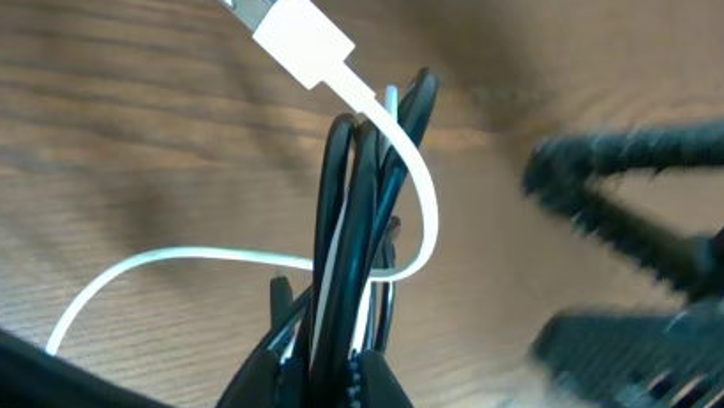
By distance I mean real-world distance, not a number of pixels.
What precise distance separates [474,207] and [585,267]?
147 mm

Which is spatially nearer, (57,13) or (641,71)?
(57,13)

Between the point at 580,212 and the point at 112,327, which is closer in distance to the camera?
the point at 580,212

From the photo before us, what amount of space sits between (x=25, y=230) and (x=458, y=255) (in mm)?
272

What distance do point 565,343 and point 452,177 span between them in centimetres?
30.3

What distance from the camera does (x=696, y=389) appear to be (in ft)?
0.340

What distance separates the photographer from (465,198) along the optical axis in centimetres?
41.4

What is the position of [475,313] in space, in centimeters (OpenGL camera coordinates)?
(7.9, -7.7, -41.6)

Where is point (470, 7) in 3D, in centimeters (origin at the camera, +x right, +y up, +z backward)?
(8.0, 14.6, -42.7)

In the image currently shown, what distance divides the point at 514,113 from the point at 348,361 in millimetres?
398

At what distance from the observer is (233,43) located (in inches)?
11.94

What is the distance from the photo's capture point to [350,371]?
8.9 cm

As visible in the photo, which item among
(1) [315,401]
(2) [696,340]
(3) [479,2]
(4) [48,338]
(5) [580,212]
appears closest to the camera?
(1) [315,401]

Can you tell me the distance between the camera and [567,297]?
1.601 feet

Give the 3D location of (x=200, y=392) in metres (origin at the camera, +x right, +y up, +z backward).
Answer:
(-0.081, -0.095, -0.286)

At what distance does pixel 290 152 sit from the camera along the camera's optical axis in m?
0.324

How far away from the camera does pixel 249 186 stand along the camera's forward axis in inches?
12.07

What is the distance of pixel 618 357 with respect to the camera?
10.5 centimetres

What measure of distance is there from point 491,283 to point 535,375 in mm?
88

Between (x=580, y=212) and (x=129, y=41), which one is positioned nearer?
(x=580, y=212)

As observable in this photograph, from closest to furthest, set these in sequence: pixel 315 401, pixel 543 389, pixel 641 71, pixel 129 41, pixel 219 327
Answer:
pixel 315 401, pixel 129 41, pixel 219 327, pixel 543 389, pixel 641 71

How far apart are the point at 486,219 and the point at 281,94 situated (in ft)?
0.617

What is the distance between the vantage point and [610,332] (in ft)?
0.350
